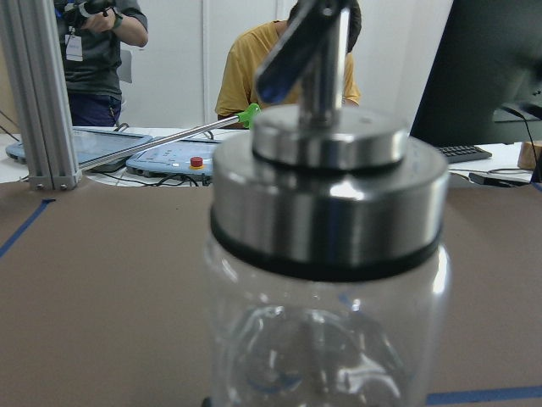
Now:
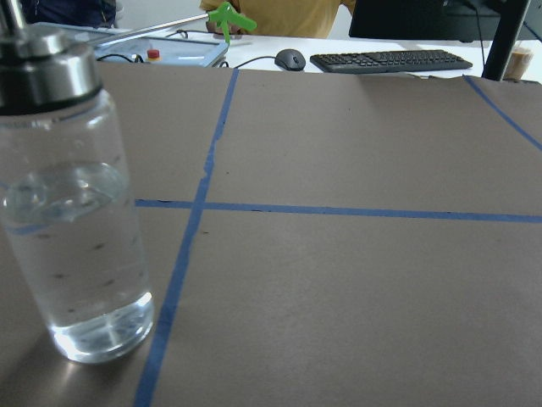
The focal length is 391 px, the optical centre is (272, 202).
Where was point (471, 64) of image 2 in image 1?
[490, 154]
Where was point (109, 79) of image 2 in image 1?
[195, 211]
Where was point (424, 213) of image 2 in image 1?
out of view
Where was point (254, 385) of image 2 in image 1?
out of view
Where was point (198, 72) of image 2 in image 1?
hidden
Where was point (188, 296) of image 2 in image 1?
out of view
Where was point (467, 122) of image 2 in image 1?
out of view
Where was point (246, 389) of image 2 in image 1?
out of view
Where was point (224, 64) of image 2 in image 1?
hidden
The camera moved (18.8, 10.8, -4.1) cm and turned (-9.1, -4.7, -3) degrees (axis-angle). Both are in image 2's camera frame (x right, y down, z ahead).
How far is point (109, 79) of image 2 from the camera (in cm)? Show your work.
Same point in image 1: (195, 211)
Lens distortion: small
Without the rotation = (195, 211) rotated by (9.1, 4.7, 3) degrees = (229, 146)
Shift in x = 229 - 109 = 120 px
Pixels from centre = 229 - 272 = -43 px
Depth = (focal length * move right - pixels from centre * move ahead) / shift = (391 * 18.8 - (-43) * (-4.1)) / 120 = (7350.8 - 176.3) / 120 = 7174.5 / 120 = 59.8 cm
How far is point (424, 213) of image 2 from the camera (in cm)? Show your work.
Same point in image 1: out of view, so can't triangulate
Estimated depth ≈ 36.1 cm
